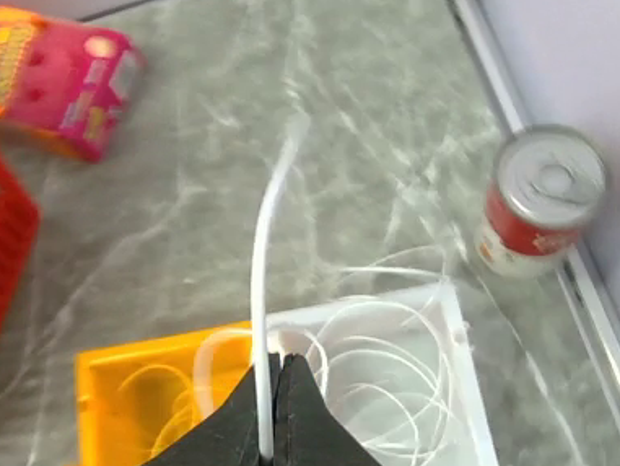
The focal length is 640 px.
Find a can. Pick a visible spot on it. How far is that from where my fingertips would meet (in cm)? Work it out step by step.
Where the fingertips would meet: at (280, 371), depth: about 14.9 cm
Can: at (549, 181), depth: about 37.9 cm
Forward = object depth - fingertip depth = 37.9 - 14.9 = 23.0 cm
Right of the fingertips: about 15.1 cm
Down from the fingertips: about -8.4 cm
Straight-line distance = sqrt(forward^2 + right^2 + down^2) = sqrt(23.0^2 + 15.1^2 + (-8.4)^2) = 28.8 cm
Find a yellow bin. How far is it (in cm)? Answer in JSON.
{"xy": [137, 396], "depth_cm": 44.4}
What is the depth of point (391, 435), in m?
0.44
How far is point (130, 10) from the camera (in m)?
0.58
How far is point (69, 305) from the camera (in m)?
0.50
